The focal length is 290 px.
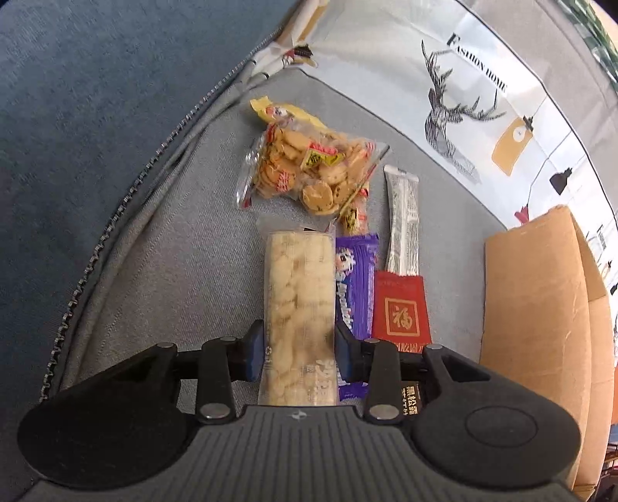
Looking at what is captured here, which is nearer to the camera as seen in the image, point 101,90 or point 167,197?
point 101,90

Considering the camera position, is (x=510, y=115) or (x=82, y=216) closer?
(x=82, y=216)

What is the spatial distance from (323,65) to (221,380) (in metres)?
0.387

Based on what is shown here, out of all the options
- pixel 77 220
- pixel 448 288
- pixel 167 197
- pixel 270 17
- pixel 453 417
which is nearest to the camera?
pixel 453 417

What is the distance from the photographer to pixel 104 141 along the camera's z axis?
82mm

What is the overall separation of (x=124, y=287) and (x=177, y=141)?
4.06 inches

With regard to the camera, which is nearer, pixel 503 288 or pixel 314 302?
pixel 314 302

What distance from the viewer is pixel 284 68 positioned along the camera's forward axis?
281mm

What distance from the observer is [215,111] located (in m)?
0.209

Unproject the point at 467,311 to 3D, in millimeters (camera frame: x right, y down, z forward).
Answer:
(177, 57, 265)

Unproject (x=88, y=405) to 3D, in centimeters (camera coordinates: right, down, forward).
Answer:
(-5.5, 3.8, 5.2)

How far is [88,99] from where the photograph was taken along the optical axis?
6.2cm

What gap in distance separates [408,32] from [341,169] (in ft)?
1.060

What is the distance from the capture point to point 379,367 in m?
0.081

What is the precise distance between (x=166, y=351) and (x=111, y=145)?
8.1 centimetres

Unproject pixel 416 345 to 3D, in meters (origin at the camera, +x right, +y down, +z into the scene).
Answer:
(0.084, 0.063, 0.191)

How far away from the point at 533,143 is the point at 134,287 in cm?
63.3

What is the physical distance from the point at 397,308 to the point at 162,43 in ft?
0.693

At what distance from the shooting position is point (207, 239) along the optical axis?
0.179 meters

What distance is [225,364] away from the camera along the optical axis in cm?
8.0

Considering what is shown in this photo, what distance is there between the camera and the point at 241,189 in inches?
7.86

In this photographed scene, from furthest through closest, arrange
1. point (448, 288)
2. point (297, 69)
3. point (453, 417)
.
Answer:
point (297, 69)
point (448, 288)
point (453, 417)

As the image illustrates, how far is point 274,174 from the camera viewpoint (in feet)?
0.611
